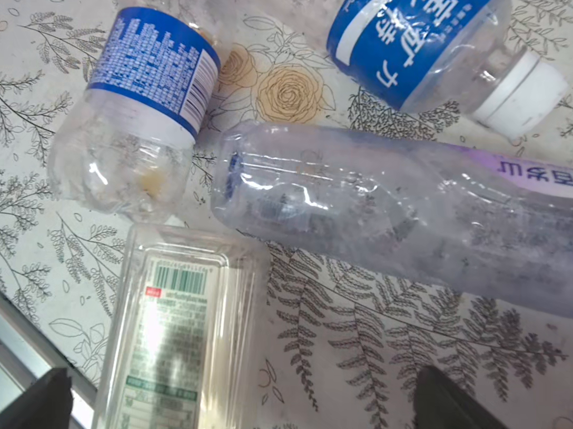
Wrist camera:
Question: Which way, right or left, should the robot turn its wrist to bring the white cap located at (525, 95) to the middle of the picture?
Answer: right

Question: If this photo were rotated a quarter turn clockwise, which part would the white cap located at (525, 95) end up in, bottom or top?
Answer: bottom

